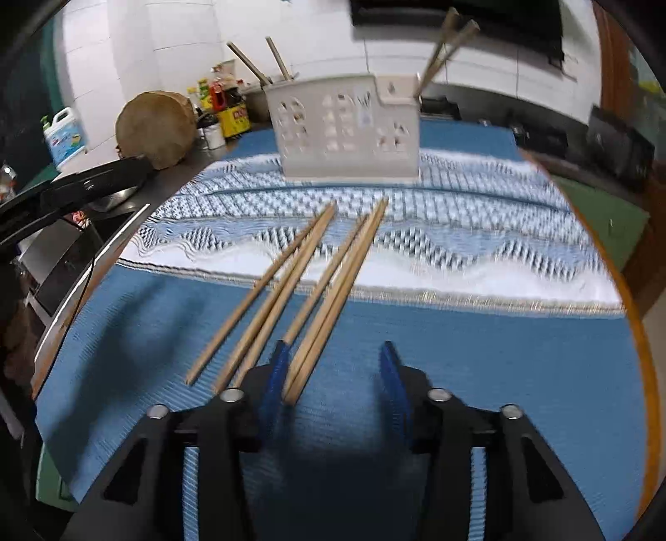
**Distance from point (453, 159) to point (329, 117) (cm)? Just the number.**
22.2

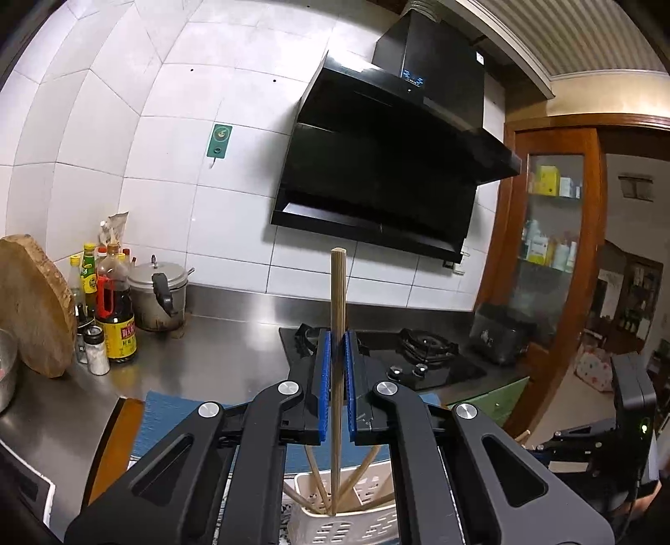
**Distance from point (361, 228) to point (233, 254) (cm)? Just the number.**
49.0

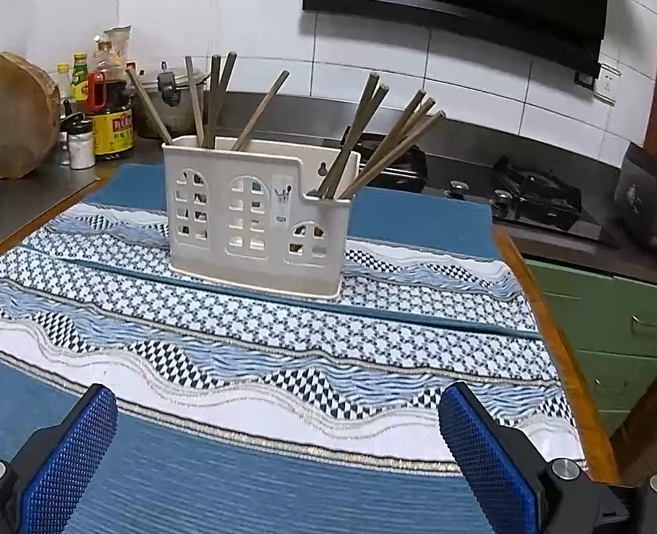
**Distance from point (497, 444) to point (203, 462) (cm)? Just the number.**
22.5

